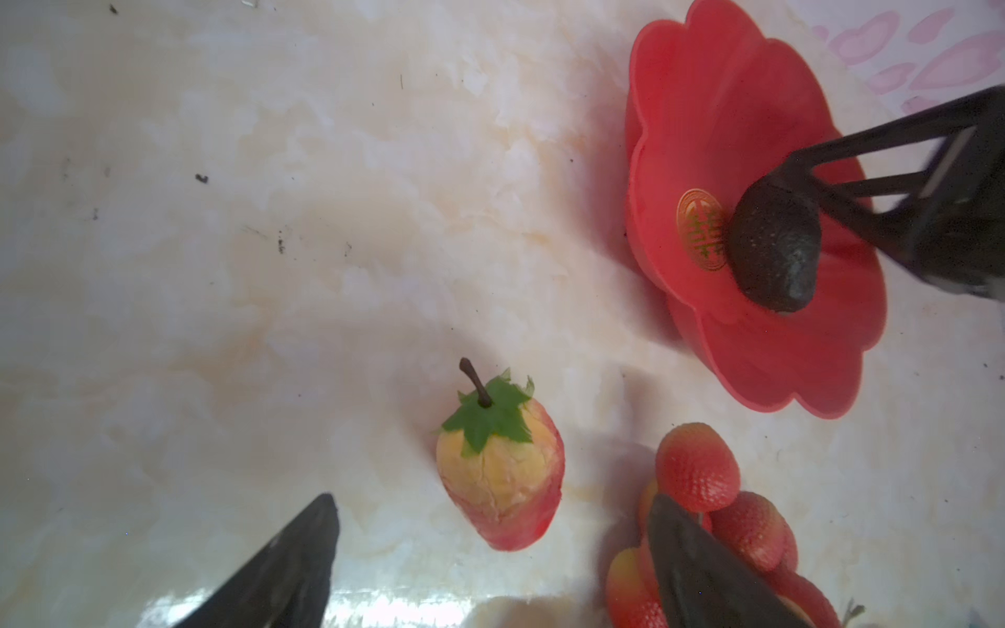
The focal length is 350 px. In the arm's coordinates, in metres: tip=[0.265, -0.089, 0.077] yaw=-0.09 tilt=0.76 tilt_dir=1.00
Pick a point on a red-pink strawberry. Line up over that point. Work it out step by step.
Red-pink strawberry: pixel (500, 467)
Spot straight below the gripper: (443, 478)
Gap right in the picture ≈ 0.017 m
Gap up in the picture ≈ 0.006 m
Picture right, in the arm's axes = (cos(yaw), sin(yaw)) = (cos(-0.09), sin(-0.09)) = (0.996, -0.090)
Picture up, in the arm's axes = (-sin(yaw), cos(yaw)) = (0.090, 0.996)
Move = gap right × picture right + gap up × picture up = 0.017 × (0.996, -0.090) + 0.006 × (0.090, 0.996) = (0.017, 0.004) m
Goal = tip + move = (0.265, -0.089) + (0.017, 0.004) = (0.282, -0.085) m
Length of the move = √(0.017² + 0.004²) = 0.017 m
Lined up to begin with (within 0.02 m)? 0.017 < 0.02, so yes
